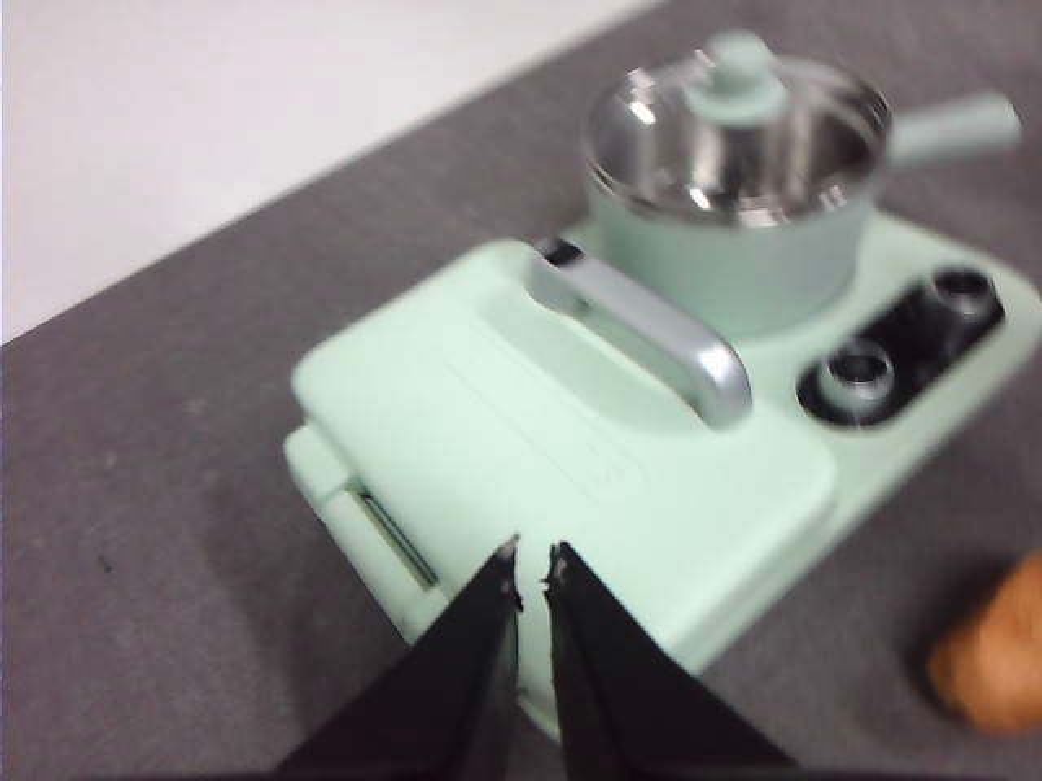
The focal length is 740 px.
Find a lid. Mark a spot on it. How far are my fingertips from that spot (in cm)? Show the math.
Where the fingertips would meet: at (539, 568), depth ≈ 12.3 cm
Lid: at (733, 134), depth ≈ 38.8 cm
Forward = object depth - fingertip depth = 38.8 - 12.3 = 26.5 cm
Right of the fingertips ≈ 10.3 cm
Down from the fingertips ≈ -16.4 cm
Distance = √(forward² + right² + down²) = √(26.5² + 10.3² + (-16.4)²) = 32.8 cm
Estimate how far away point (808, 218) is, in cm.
35.7
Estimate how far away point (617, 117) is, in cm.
43.3
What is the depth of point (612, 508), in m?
0.321
